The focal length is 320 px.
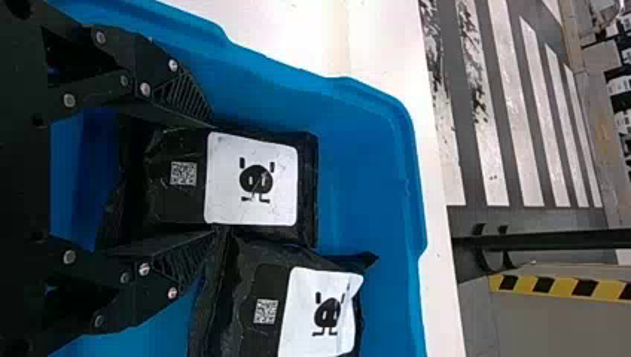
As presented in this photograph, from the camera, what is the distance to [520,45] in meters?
3.556

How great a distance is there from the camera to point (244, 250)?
0.189 m

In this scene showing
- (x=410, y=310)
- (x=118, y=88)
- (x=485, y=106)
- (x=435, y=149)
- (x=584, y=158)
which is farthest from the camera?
(x=584, y=158)

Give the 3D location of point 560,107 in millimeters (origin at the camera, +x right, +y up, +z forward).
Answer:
(3180, 921, 4236)

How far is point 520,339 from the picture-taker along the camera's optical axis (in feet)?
6.208

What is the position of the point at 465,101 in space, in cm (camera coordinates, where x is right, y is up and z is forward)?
(104.5, 54.4, 231.8)

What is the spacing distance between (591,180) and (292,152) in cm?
600.3

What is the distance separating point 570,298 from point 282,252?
214.3 centimetres

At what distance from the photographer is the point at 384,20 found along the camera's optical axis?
16.17 inches

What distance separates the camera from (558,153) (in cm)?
376.5

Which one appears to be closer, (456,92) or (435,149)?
(435,149)

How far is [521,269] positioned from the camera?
212.4 centimetres

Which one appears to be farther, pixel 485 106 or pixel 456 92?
pixel 485 106

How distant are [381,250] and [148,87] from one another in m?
0.195

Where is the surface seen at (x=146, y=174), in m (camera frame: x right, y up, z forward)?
(-0.092, 0.001, 0.171)

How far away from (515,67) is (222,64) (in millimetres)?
3885

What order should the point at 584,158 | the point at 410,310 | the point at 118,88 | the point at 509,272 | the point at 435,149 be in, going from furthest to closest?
the point at 584,158 > the point at 509,272 > the point at 435,149 > the point at 410,310 > the point at 118,88

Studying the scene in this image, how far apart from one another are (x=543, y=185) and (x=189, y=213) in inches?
147.73

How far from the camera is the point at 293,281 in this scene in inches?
7.75

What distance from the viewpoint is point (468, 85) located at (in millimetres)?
2397

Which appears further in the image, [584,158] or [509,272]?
[584,158]

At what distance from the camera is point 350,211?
274 mm

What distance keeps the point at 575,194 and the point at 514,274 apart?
2.731m
